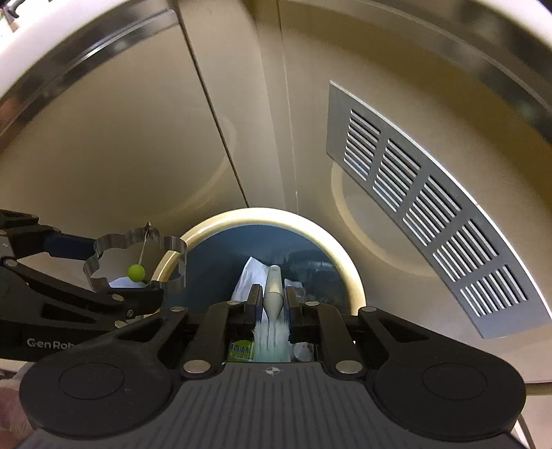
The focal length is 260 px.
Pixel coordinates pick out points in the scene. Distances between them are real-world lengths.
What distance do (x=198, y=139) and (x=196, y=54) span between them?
0.340 feet

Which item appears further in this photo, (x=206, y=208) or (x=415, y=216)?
(x=206, y=208)

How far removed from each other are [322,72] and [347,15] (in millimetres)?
72

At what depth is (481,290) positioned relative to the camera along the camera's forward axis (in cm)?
15.0

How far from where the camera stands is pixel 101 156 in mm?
217

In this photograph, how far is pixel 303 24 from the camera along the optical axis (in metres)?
0.158

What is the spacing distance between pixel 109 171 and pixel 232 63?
0.174m

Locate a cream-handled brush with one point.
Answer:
(274, 290)

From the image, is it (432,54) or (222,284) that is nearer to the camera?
(432,54)

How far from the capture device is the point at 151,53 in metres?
0.171

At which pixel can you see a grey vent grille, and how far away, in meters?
[431,214], 0.171 meters

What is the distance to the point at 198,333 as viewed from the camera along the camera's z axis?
73 mm

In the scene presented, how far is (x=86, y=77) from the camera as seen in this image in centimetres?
14.7

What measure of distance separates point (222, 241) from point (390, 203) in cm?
25.0

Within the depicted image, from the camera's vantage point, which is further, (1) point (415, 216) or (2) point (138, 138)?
(2) point (138, 138)

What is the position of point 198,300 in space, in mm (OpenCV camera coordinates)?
(-136, 125, 441)

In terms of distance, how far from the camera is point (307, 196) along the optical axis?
0.396m

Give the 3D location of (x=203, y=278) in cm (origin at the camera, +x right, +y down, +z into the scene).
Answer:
(-12.1, 8.2, 42.6)

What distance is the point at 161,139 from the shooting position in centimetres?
24.9
